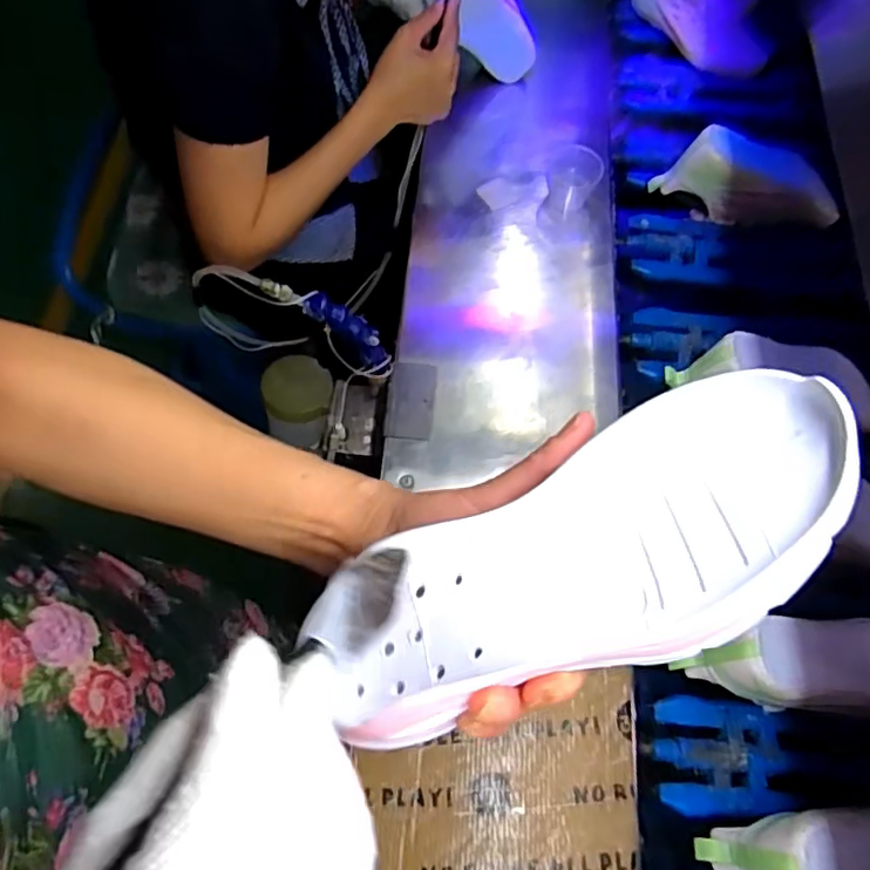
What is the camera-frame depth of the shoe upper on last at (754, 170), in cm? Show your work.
Opposite edges: (676, 160), (839, 219)
True size across the view ≈ 18.9 cm
Apparent size = √((839 − 676)² + (219 − 160)²) = 173 px
Focal length ≈ 660 px
Depth = focal length × true size / apparent size = 660 × 18.9 / 173 = 72.1 cm
